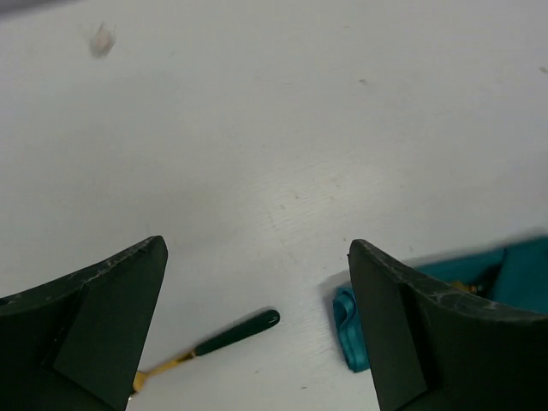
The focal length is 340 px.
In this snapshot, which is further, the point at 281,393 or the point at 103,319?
the point at 281,393

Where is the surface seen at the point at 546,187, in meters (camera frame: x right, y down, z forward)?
(0.294, -0.023, 0.350)

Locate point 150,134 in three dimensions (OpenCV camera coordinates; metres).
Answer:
(-0.111, -0.071, 0.317)

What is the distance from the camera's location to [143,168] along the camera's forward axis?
0.31m

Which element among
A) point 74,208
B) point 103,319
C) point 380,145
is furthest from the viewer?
point 380,145

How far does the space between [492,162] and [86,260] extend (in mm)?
413

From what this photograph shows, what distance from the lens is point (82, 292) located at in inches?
3.40

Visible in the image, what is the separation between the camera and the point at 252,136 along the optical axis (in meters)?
0.33

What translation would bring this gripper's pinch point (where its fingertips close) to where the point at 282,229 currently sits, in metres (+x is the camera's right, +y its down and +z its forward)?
(0.019, 0.003, 0.172)

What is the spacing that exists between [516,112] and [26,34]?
0.50m

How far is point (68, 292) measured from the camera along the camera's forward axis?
85 mm

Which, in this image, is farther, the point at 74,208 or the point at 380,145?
the point at 380,145

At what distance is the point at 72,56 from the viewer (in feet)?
1.04

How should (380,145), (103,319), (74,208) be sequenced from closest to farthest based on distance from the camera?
(103,319) < (74,208) < (380,145)

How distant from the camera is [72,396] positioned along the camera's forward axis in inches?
3.31

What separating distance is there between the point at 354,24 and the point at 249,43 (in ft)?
0.36

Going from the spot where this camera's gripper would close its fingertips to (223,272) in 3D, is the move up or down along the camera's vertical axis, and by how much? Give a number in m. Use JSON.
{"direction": "down", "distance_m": 0.043}

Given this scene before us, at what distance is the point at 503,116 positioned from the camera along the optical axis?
35.2 cm

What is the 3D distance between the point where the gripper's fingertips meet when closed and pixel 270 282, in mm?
175

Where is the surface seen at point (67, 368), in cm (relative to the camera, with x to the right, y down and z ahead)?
(-4.8, 3.8, 7.9)

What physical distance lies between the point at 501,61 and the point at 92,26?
421 millimetres

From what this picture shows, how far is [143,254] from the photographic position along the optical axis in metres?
0.13

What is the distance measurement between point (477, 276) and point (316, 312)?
0.16 m

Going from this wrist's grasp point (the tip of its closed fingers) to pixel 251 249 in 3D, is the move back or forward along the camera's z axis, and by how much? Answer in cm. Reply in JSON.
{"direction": "forward", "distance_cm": 16.8}

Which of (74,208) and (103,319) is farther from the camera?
(74,208)

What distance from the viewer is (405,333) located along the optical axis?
0.289 feet

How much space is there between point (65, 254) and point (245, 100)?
0.22m
